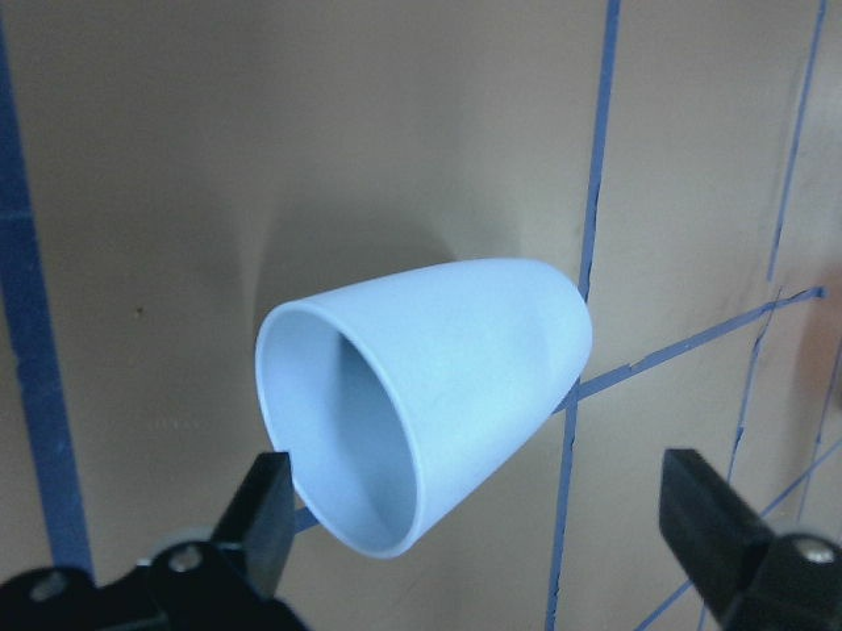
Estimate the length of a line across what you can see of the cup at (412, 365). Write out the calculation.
Real size ≈ 7.0 cm
Opposite edges: (343, 288), (500, 463)
Size in pixels = √((500 − 343)² + (463 − 288)²) = 235 px
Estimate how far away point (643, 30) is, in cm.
29.8
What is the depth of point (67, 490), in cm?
16.8
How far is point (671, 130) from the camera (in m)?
0.334
